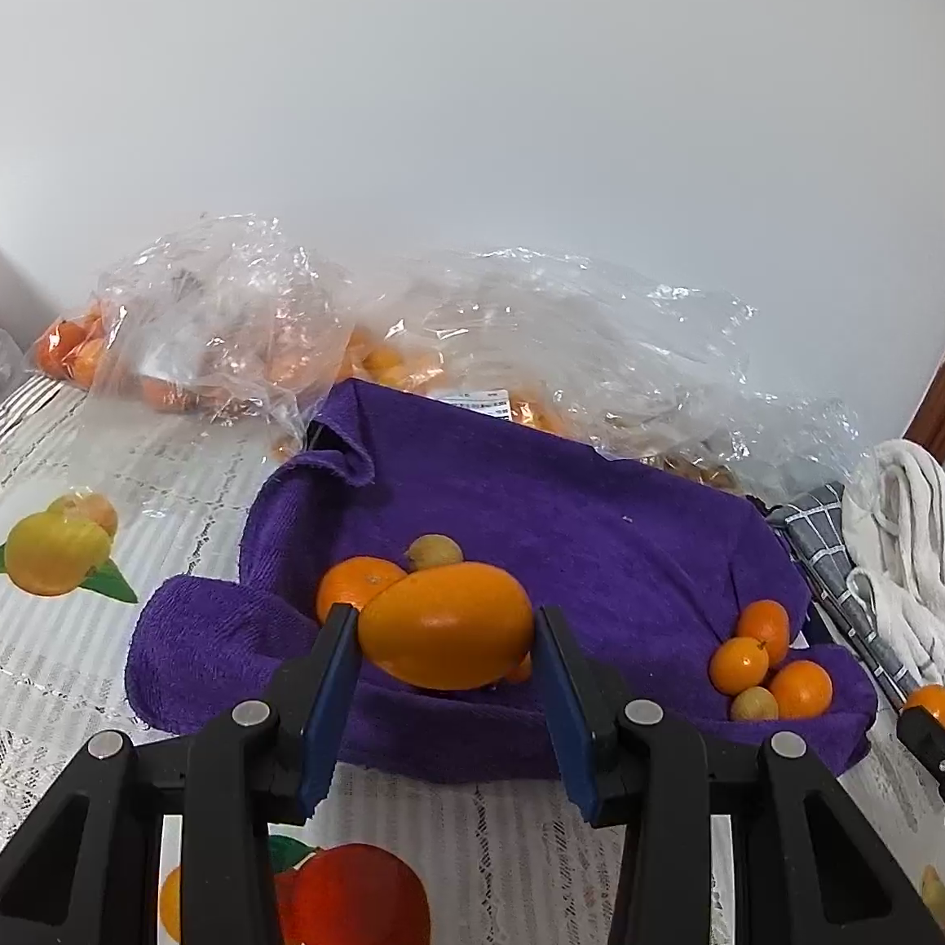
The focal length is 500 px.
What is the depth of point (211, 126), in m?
0.281
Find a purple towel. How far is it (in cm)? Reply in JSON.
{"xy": [583, 512], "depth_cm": 32.2}
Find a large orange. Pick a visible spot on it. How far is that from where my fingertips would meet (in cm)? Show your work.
Where the fingertips would meet: at (447, 619), depth: about 13.1 cm
Large orange: at (444, 623), depth: about 10.5 cm
Ahead = object depth - fingertip depth = 10.5 - 13.1 = -2.6 cm
Right of the fingertips: about -0.1 cm
Down from the fingertips: about -0.6 cm
Total distance = sqrt(ahead^2 + right^2 + down^2) = sqrt((-2.6)^2 + (-0.1)^2 + (-0.6)^2) = 2.7 cm
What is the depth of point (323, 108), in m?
0.285
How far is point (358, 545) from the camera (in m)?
0.237
